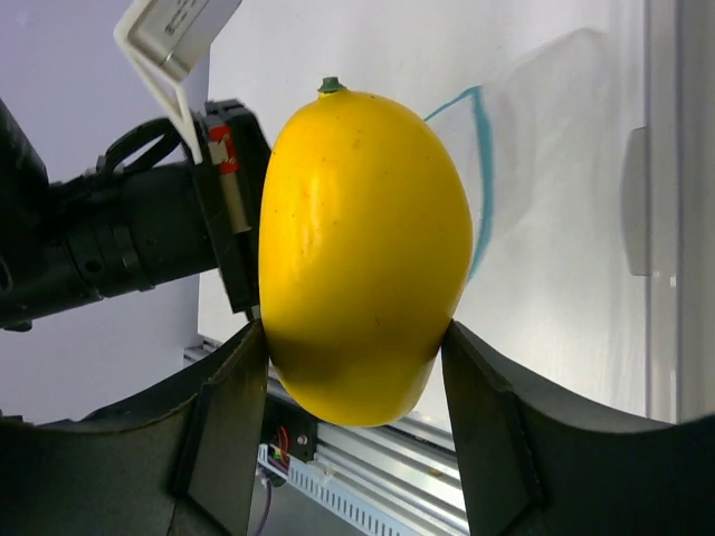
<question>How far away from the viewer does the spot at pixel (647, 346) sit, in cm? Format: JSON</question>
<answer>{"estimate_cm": 25.8}</answer>
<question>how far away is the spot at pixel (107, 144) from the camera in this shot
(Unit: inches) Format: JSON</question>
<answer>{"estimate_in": 29.5}</answer>
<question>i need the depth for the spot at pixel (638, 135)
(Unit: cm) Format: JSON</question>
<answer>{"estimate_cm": 26.0}</answer>
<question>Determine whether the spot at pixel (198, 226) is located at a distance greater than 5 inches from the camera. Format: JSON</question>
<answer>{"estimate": true}</answer>
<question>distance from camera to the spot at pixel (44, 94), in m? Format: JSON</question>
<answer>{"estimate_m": 0.678}</answer>
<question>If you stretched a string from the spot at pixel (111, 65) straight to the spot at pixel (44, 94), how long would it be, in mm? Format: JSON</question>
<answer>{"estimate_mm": 120}</answer>
